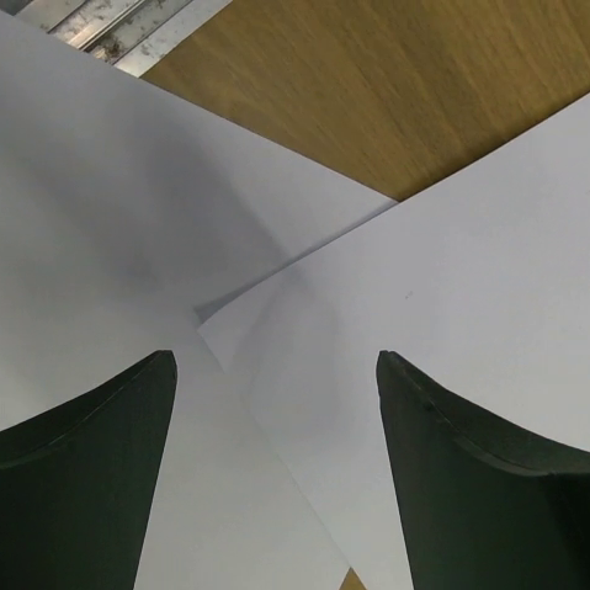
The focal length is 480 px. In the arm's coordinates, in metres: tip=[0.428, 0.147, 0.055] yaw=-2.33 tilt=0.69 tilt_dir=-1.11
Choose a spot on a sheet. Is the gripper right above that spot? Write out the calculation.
Sheet: at (526, 280)
Going straight down, the gripper lands at: (252, 328)
Error right in the picture ≈ 0.121 m
Error up in the picture ≈ 0.013 m
Picture right, in the arm's axes = (cos(yaw), sin(yaw)) = (cos(-2.33), sin(-2.33)) = (-0.688, -0.725)
Picture up, in the arm's axes = (-sin(yaw), cos(yaw)) = (0.725, -0.688)
Move = error right * picture right + error up * picture up = 0.121 * (-0.688, -0.725) + 0.013 * (0.725, -0.688) = (-0.074, -0.097) m
Goal = tip + move = (0.428, 0.147) + (-0.074, -0.097) = (0.354, 0.050) m
Length of the move = sqrt((-0.074)^2 + (-0.097)^2) = 0.122 m
Lined up (within 0.02 m)? 0.122 >= 0.02, so no
